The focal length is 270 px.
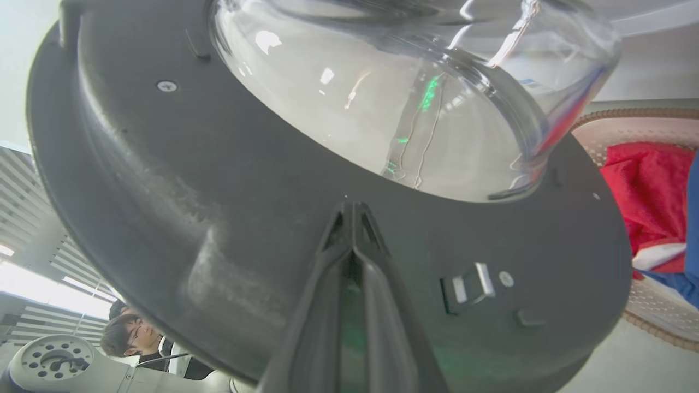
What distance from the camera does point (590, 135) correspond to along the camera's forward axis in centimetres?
40.8

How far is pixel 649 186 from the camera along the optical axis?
33.6 centimetres

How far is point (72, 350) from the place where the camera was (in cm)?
32.2

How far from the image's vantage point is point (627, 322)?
0.395 metres
